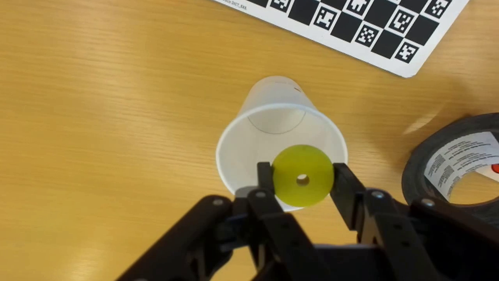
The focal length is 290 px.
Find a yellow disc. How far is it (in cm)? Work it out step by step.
Location: (303, 163)
Edges: (302, 144), (302, 207)
Apparent size = 207 - 144 = 63 px
Actual size: about 3.7 cm
Depth = focal length * actual size / apparent size = 290 * 3.7 / 63 = 17.0 cm
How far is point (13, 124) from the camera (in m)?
0.313
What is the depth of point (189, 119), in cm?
30.1
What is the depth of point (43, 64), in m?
0.278
